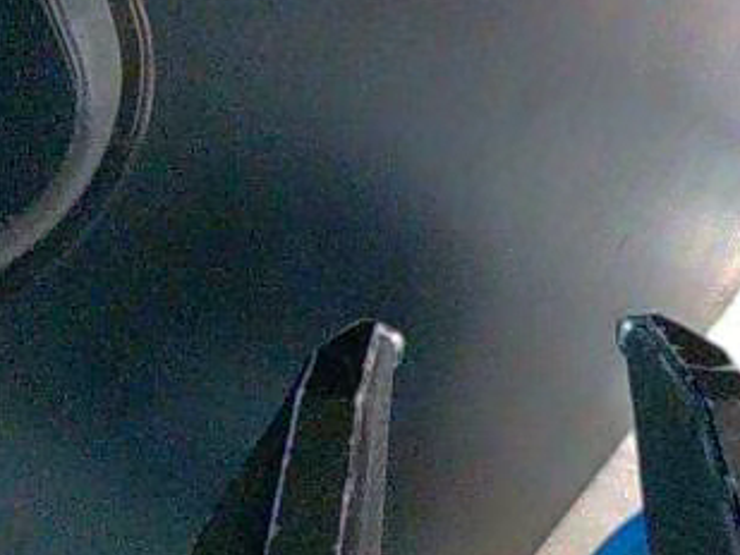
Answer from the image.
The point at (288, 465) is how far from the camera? 0.084m
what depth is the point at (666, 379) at 0.097m
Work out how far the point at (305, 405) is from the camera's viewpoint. 0.091m
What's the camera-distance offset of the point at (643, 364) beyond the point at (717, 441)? 0.023m
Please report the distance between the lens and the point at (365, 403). 0.092m
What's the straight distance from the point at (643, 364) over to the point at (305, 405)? 0.039m
